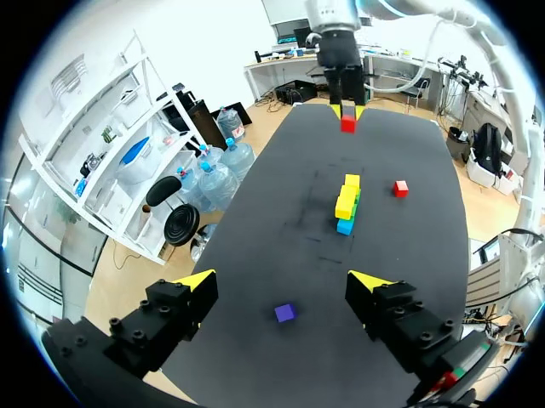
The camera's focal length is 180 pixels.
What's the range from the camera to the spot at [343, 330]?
0.268 m.
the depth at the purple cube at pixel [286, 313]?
0.290 m.
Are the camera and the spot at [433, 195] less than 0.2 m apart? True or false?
False.
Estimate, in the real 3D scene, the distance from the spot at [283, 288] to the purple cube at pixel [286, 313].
0.062 m.
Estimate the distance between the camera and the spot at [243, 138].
2.031 m.
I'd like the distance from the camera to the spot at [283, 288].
0.346 m.
